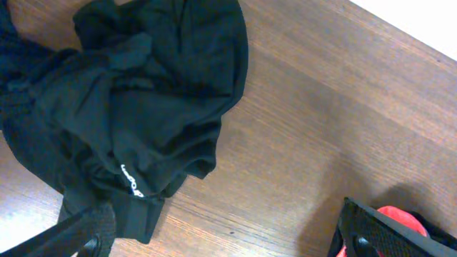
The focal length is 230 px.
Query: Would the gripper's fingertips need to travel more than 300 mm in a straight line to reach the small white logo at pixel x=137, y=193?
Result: nope
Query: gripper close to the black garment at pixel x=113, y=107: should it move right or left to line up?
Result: left
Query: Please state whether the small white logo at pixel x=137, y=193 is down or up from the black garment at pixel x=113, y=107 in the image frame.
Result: down
